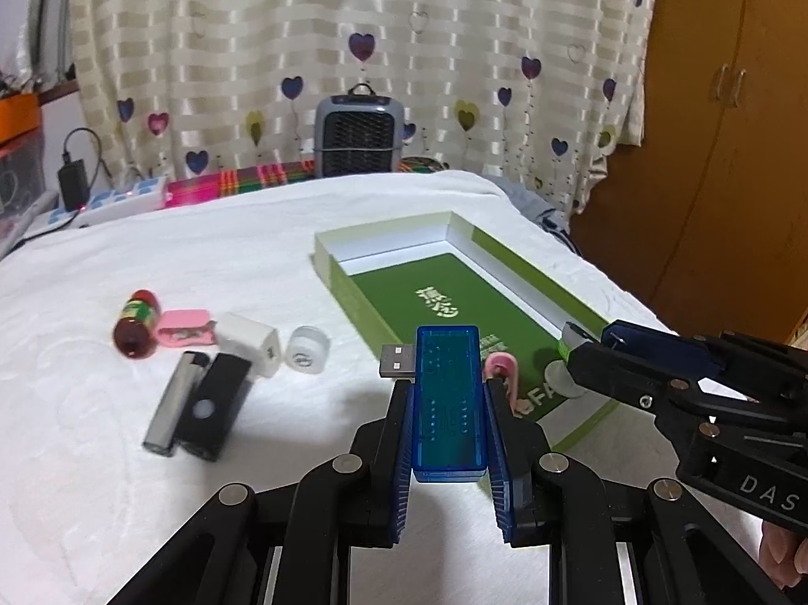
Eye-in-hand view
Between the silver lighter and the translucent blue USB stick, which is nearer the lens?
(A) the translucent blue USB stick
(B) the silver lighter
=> (A) the translucent blue USB stick
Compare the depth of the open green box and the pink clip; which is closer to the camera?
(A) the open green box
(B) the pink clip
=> (B) the pink clip
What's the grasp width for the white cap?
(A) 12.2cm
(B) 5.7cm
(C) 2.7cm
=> (C) 2.7cm
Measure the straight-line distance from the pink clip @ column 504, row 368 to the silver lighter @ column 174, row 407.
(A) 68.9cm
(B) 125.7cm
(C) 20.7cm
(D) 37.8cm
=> (C) 20.7cm
